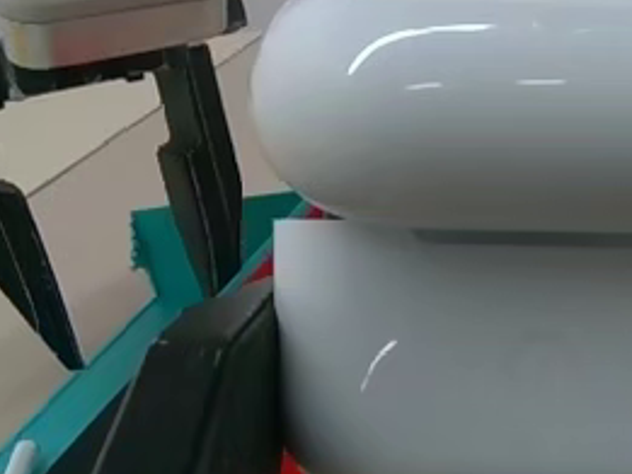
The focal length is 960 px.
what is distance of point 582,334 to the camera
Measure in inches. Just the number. 3.3
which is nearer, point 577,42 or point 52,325 point 577,42
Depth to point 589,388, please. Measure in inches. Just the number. 3.3
